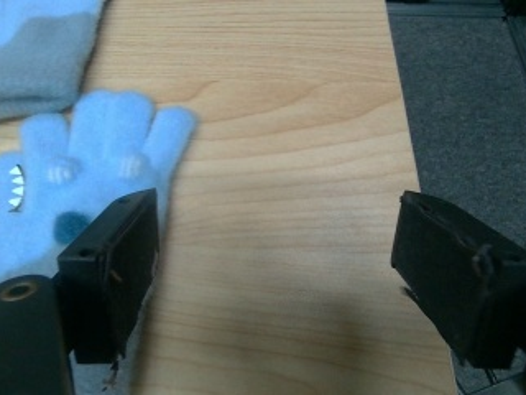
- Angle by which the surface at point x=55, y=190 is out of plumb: 88°
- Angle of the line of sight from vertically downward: 27°
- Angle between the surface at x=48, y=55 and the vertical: 78°
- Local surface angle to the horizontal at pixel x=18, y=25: 17°
